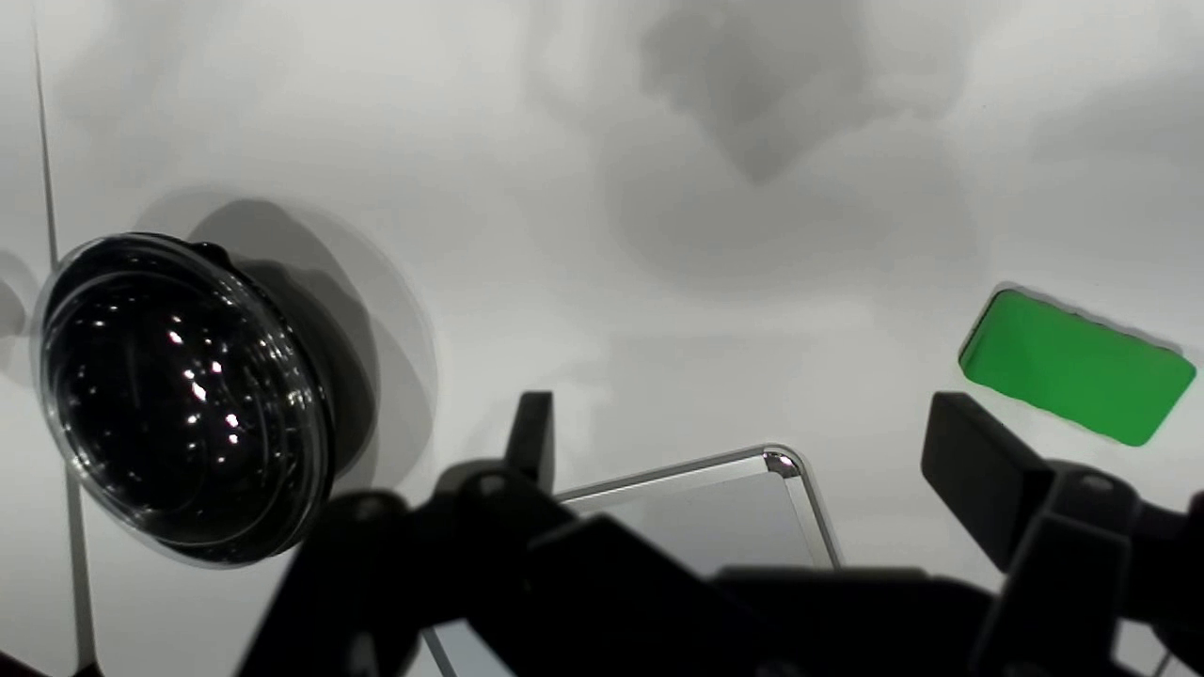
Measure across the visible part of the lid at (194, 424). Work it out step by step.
True span ≈ 25.3 cm
Edge pixels: (104, 238), (259, 557)
Apparent span = √((259 - 104)² + (557 - 238)²) = 355 px
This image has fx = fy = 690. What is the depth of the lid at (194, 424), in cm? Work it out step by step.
Depth = focal length · true span / apparent span = 690 · 25.3 / 355 = 49.2 cm
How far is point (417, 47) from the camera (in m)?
0.463
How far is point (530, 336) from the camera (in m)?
0.507
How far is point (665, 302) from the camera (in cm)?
46.6
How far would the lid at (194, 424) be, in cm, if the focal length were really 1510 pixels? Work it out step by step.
Depth = focal length · true span / apparent span = 1510 · 25.3 / 355 = 107.6 cm
